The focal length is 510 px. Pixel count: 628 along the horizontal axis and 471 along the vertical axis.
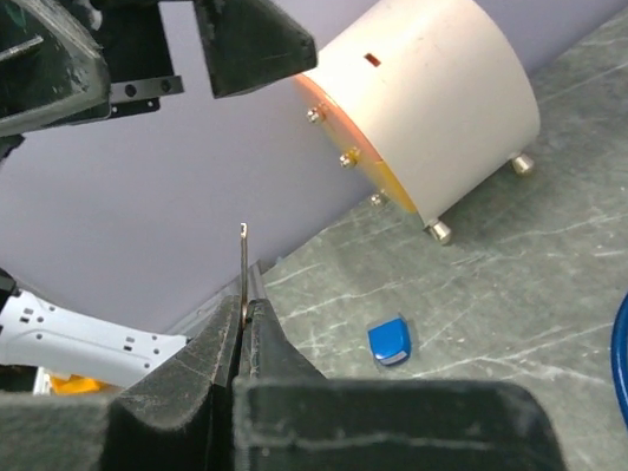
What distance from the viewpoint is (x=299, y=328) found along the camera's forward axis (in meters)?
0.704

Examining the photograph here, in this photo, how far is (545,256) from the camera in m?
0.560

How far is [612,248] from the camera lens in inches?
20.61

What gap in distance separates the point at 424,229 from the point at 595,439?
32.5 cm

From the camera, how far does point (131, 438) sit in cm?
3.8

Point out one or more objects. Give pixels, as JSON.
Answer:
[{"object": "key", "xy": [243, 260]}]

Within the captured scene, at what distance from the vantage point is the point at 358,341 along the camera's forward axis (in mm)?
633

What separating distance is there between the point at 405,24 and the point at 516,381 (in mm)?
366

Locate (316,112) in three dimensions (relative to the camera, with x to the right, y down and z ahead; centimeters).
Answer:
(0.2, -13.9, 58.8)

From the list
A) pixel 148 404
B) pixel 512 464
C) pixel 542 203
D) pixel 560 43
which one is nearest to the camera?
pixel 512 464

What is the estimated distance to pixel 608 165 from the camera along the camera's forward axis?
58.8 centimetres

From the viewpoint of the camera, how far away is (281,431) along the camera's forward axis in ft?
0.103

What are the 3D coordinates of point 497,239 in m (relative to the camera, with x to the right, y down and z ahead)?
(0.210, 0.005, 0.611)

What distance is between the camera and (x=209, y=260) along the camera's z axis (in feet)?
2.734

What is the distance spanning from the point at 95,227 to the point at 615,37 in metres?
0.770

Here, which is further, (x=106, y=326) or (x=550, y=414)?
(x=106, y=326)

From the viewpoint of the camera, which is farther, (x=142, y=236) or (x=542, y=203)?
(x=142, y=236)

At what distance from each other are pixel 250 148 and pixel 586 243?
440 millimetres
